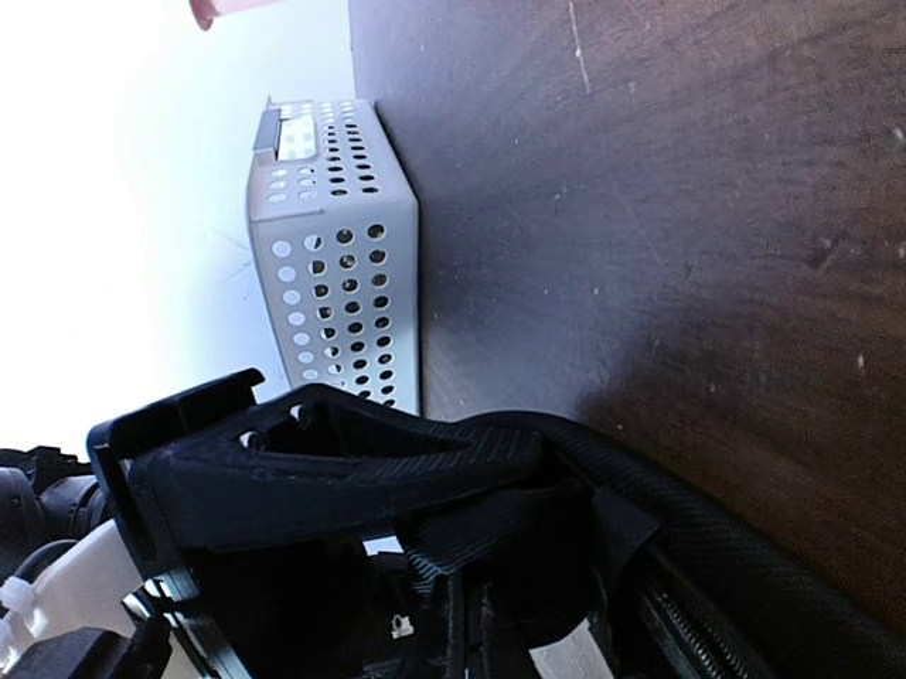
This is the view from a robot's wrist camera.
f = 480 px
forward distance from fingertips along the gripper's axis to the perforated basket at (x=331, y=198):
16.3 cm
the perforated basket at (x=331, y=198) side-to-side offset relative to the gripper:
left: 6.3 cm
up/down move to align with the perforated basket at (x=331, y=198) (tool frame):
up: 6.0 cm
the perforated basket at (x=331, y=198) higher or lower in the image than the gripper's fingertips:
higher
